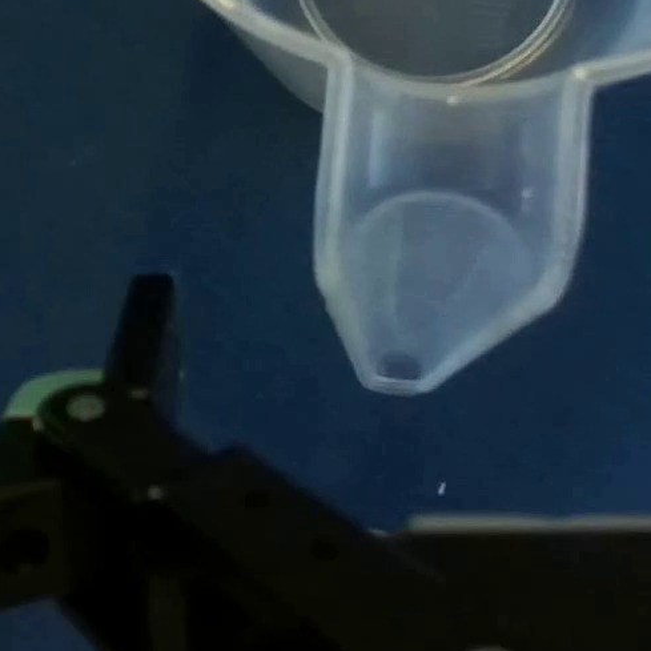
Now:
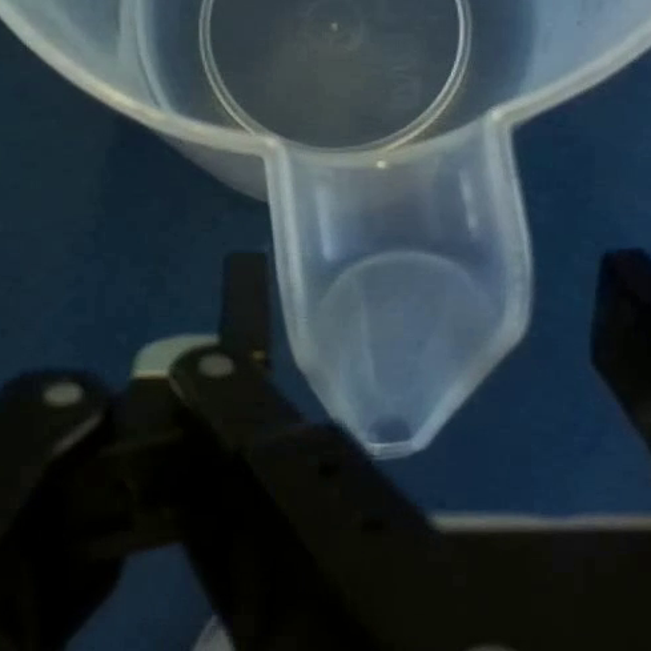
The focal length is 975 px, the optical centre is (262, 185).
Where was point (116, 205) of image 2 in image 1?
[201, 140]
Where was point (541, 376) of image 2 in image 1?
[628, 340]
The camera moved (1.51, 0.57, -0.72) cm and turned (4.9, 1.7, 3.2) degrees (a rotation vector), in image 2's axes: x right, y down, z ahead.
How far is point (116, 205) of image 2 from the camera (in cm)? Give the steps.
Same point in image 1: (201, 140)
Lens distortion: small
Corrected for the turn = (201, 140) rotated by (-4.9, -1.7, -3.2) degrees = (172, 228)
Disparity in x = 172 - 116 = 56 px
Pixels from centre = 172 - 262 = -90 px
Depth = (focal length * move right - pixels from centre * move ahead) / disparity = (975 * 1.51 - (-90) * (-0.72)) / 56 = (1472.25 - 64.8) / 56 = 1407.45 / 56 = 25.1 cm
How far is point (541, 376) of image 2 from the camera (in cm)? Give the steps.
Same point in image 1: (628, 340)
Lens distortion: small
Corrected for the turn = (628, 340) rotated by (-4.9, -1.7, -3.2) degrees = (611, 404)
Disparity in x = 611 - 541 = 70 px
Pixels from centre = 611 - 262 = 349 px
Depth = (focal length * move right - pixels from centre * move ahead) / disparity = (975 * 1.51 - 349 * (-0.72)) / 70 = (1472.25 - (-251.28)) / 70 = 1723.53 / 70 = 24.6 cm
